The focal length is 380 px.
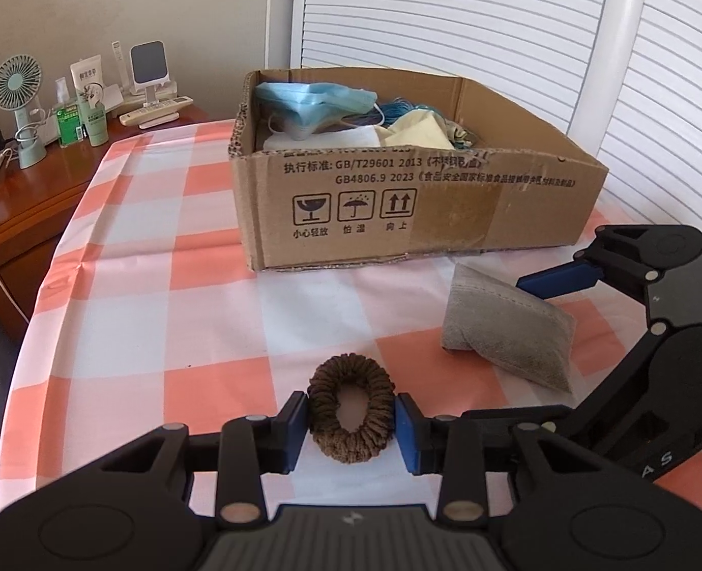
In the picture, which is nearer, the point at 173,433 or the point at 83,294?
the point at 173,433

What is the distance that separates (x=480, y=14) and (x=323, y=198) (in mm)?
537

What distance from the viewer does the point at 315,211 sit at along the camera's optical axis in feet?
0.663

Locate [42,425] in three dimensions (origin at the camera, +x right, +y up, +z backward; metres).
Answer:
(-0.154, -0.066, -0.132)

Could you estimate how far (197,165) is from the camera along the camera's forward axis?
32.8cm

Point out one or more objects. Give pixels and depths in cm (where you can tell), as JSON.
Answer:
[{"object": "small fan", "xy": [18, 107]}, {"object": "brown knitted hair ring", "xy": [351, 408]}, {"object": "box", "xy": [407, 209], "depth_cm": 21.4}, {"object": "blue face mask", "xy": [316, 105], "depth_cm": 30.4}, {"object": "pouch", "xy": [506, 326], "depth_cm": 19.3}, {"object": "wooden side table", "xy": [16, 194]}]

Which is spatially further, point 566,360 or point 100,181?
point 100,181

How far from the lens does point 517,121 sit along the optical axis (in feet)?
1.064

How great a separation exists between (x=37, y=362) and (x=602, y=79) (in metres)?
0.624

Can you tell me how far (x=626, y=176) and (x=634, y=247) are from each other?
1.094 feet

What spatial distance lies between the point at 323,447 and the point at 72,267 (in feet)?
0.693

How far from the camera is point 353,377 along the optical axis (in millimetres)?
158

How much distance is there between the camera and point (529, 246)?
0.258m

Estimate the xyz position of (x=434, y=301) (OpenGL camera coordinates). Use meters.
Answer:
(0.050, -0.009, -0.222)

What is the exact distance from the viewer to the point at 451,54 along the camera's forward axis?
561 millimetres

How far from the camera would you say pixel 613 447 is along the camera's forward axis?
0.301 feet

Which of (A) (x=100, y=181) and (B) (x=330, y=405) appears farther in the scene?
(A) (x=100, y=181)

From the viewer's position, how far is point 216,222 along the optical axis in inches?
10.33
